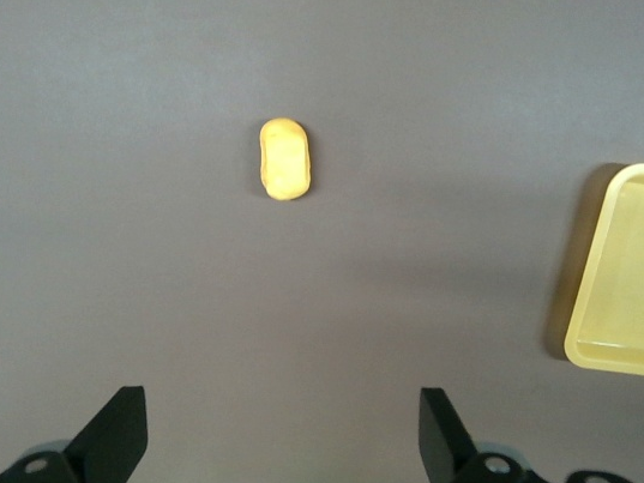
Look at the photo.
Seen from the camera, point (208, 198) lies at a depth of fifty-seven centimetres.
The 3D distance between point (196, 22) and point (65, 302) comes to thirty-nine centimetres.
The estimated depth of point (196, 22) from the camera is fifty-two centimetres.
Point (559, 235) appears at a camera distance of fifty-eight centimetres.
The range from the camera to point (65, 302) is sixty centimetres.
